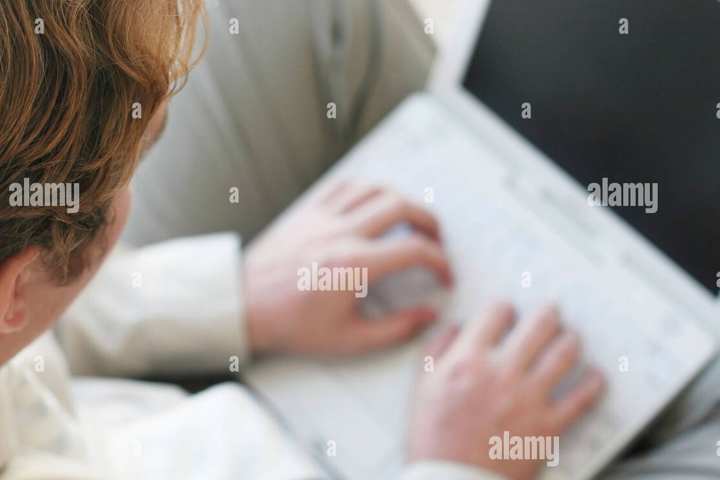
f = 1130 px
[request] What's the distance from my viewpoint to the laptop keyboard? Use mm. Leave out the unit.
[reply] 813
